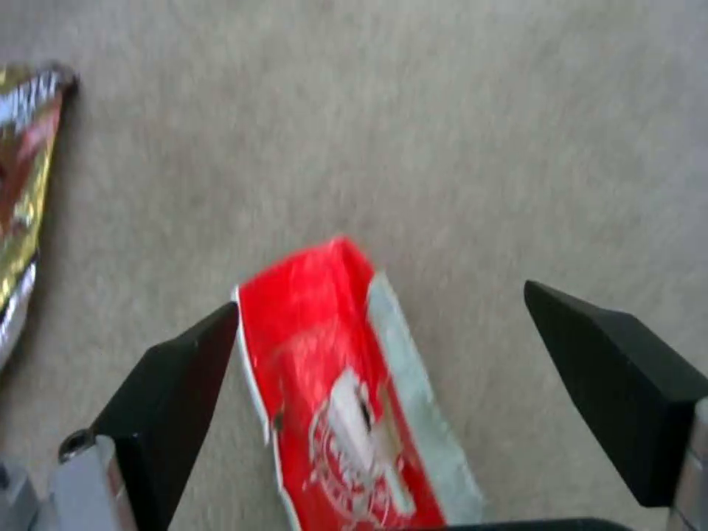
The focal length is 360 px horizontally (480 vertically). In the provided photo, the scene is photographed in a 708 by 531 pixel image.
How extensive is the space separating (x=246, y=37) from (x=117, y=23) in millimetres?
97

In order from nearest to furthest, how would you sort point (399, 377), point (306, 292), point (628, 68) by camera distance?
point (399, 377), point (306, 292), point (628, 68)

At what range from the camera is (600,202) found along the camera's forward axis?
25.0 centimetres

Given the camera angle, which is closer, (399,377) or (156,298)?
(399,377)

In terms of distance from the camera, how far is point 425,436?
129 millimetres

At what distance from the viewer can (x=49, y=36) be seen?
0.26 meters

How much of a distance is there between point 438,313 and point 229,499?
133 millimetres

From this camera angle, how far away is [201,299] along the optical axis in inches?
8.09

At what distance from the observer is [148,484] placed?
0.07 m

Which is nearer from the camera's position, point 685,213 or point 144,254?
point 144,254

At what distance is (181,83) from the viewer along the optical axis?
0.26 meters

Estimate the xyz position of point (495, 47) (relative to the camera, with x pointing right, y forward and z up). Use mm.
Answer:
(115, 294, 131)

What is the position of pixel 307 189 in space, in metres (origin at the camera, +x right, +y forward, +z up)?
(-0.030, 0.235, 0.035)

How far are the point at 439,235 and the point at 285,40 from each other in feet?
0.54

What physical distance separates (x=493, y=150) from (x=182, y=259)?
0.21m

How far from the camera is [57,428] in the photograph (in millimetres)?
179

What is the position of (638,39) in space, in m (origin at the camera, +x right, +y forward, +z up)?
(0.245, 0.310, 0.144)

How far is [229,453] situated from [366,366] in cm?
8.1

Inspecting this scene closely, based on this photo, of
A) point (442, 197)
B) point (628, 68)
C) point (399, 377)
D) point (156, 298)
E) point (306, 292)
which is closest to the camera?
point (399, 377)

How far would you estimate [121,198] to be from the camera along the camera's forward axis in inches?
8.81

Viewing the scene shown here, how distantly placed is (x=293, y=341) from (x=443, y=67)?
0.20m

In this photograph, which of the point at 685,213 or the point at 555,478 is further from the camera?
the point at 685,213

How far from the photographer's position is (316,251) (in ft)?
0.60
